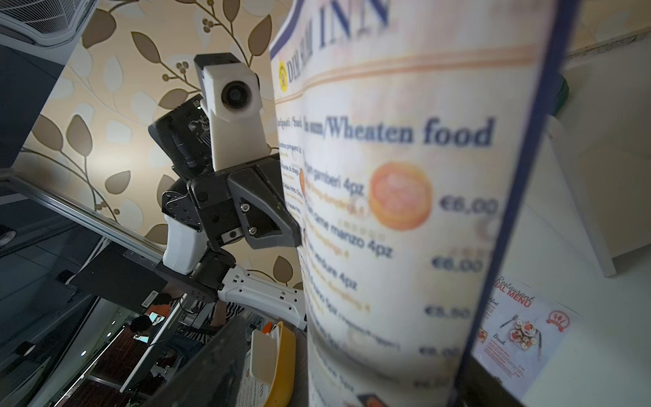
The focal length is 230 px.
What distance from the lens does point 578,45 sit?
479mm

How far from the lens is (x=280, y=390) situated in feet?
2.00

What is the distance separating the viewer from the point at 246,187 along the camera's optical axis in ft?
0.60

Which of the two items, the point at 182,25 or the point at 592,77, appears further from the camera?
the point at 182,25

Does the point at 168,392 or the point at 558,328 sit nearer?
the point at 168,392

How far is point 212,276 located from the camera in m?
0.49

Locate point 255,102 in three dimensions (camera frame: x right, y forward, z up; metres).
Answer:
(-0.063, 0.188, 0.075)

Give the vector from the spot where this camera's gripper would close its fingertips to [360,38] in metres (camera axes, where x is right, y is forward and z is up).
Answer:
(0.005, -0.048, 0.082)

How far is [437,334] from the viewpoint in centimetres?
6.1

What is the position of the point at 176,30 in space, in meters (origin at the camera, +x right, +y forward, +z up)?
(-0.420, 0.617, 0.428)

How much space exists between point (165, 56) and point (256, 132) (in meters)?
0.65

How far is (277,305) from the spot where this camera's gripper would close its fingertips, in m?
0.45

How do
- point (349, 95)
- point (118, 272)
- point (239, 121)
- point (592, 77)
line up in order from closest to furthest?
1. point (349, 95)
2. point (239, 121)
3. point (592, 77)
4. point (118, 272)

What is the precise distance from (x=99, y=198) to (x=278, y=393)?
2.451ft

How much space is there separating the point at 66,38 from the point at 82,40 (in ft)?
0.14

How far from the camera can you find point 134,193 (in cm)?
69.9

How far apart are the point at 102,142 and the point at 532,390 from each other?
3.414ft

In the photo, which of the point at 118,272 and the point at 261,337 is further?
the point at 118,272

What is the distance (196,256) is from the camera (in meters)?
0.47

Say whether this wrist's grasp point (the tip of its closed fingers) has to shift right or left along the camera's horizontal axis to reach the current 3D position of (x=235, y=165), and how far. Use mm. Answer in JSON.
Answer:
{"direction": "left", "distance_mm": 89}

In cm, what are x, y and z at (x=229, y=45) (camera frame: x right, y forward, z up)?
(-28.9, 64.4, 40.5)

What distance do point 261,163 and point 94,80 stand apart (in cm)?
76.3

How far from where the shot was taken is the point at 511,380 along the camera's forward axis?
0.943 feet

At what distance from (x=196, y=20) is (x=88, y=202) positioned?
59.3cm

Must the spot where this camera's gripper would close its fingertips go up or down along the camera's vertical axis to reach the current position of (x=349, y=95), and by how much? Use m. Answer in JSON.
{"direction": "up", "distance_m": 0.072}

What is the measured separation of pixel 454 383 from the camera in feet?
0.21

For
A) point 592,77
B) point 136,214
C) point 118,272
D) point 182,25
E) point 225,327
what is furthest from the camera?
point 118,272
